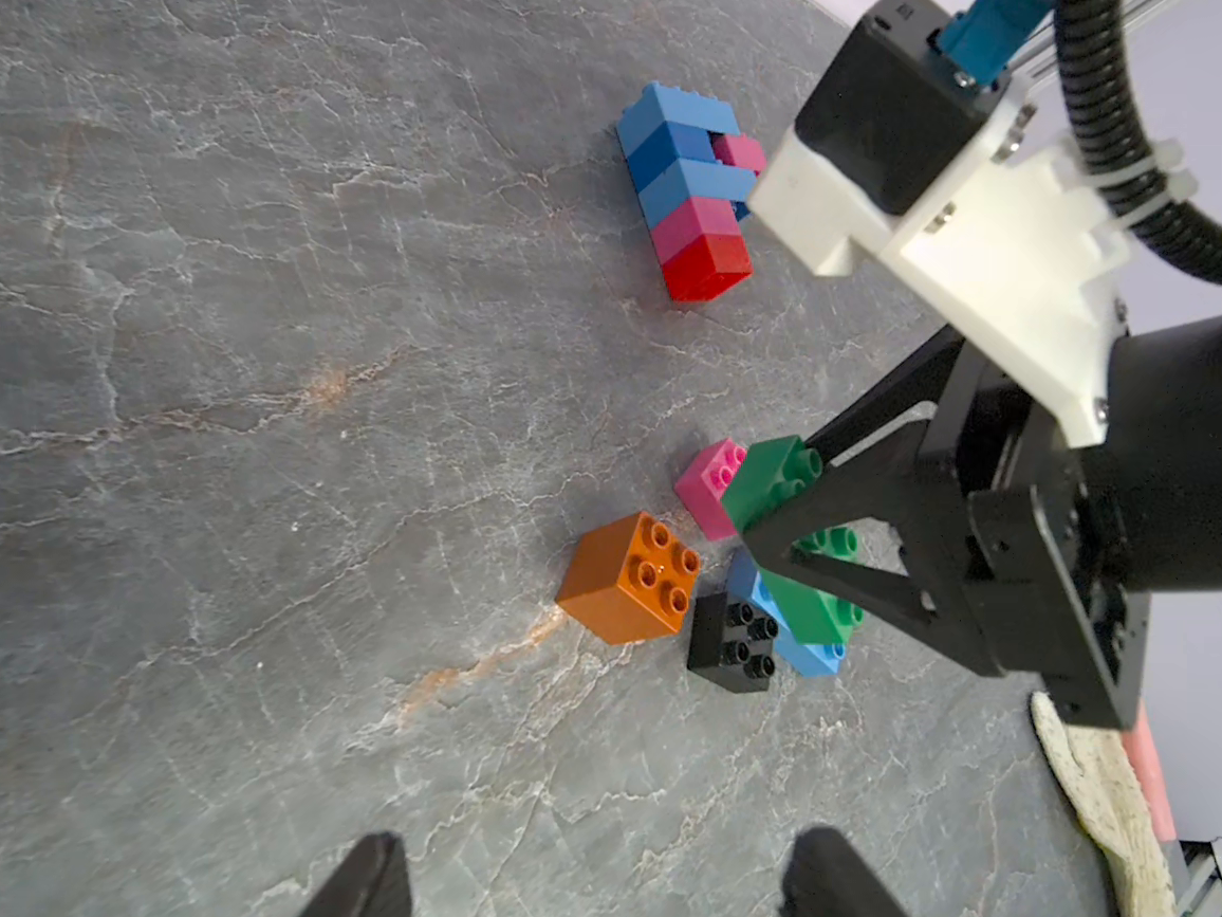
Is the orange square brick located at (630, 574) over 0.11 meters wide? -> No.
Where the orange square brick located at (630, 574) currently is, that's where the light blue oblong lego brick located at (695, 178) should go; what's the move in the camera's left/right, up/down and forward/back directions? [meters] -> Left by 0.038 meters, down by 0.171 meters and back by 0.100 meters.
Using the pink square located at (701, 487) as the anchor, which vertical direction in the image is the light blue oblong lego brick located at (695, 178)? Answer up or down. -> Up.
